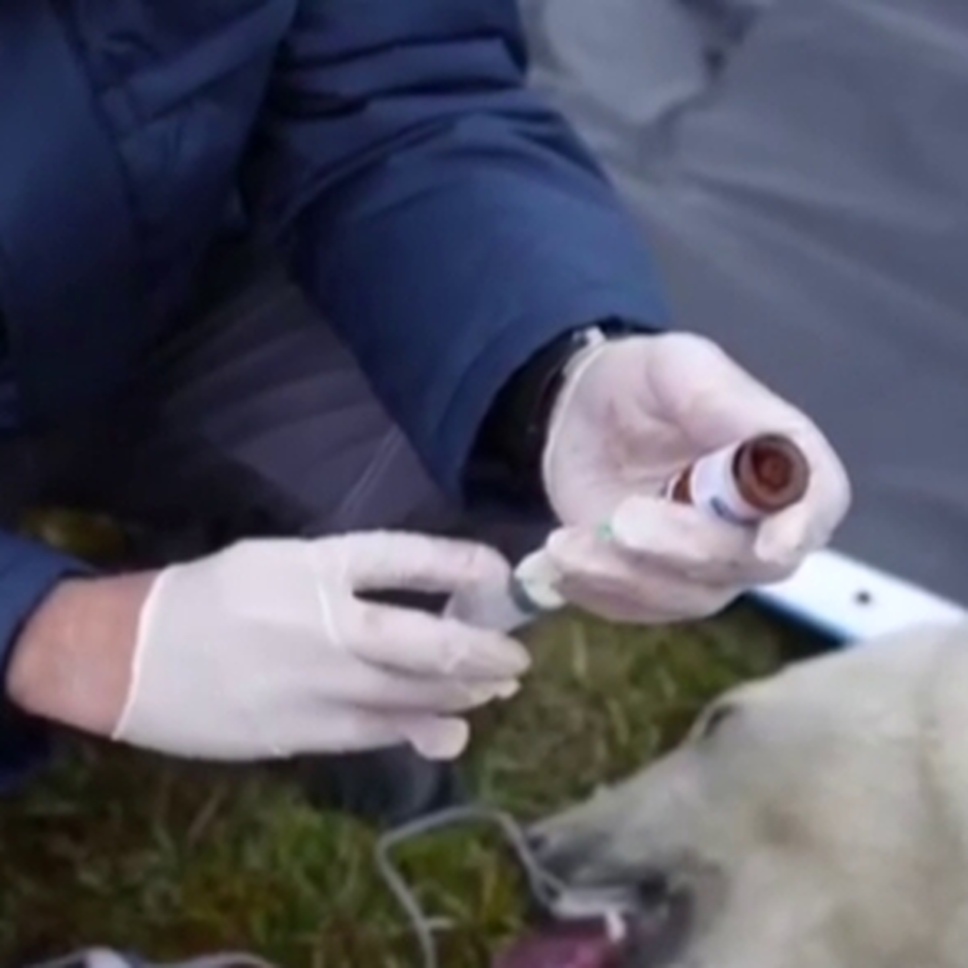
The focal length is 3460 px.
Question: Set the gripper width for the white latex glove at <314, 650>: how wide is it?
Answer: 0.3 ft

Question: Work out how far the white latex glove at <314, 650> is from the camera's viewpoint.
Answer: 4.9 ft

